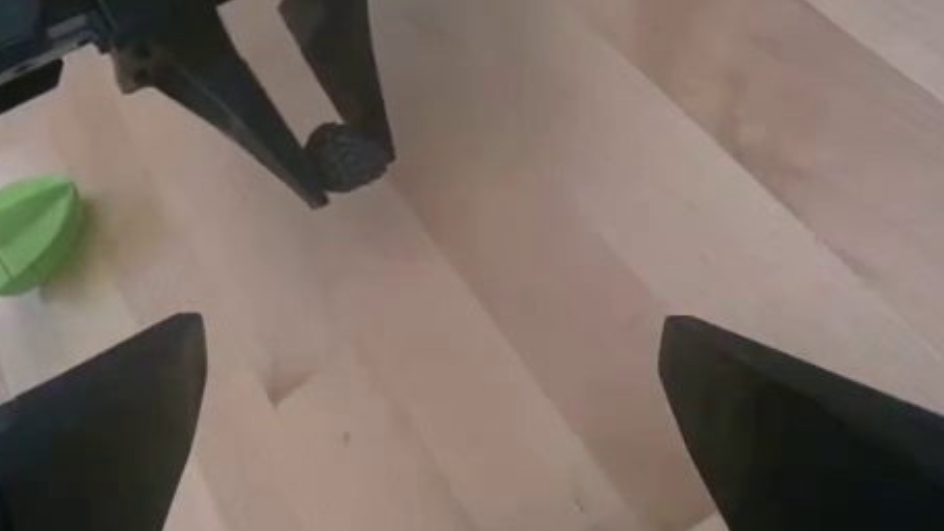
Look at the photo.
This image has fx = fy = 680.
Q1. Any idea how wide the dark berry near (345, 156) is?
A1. 0.9 in

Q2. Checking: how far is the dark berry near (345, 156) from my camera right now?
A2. 8.7 in

